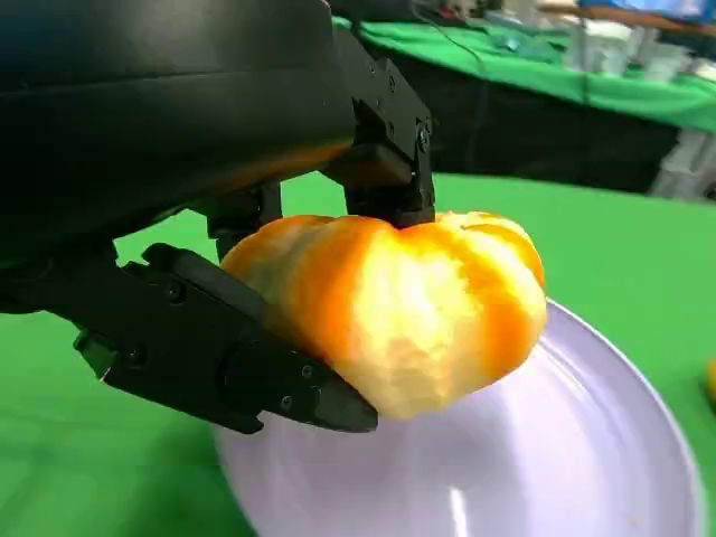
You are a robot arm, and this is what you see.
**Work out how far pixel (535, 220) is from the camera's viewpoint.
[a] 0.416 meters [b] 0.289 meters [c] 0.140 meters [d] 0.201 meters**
a

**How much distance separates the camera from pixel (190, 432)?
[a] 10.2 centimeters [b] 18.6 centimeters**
b

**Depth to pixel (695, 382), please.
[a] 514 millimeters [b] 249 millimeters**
b

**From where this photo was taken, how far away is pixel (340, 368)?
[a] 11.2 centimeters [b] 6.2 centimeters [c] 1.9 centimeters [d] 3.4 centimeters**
a

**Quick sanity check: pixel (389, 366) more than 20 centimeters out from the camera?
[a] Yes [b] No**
b

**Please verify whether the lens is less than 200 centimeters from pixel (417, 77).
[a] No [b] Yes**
b

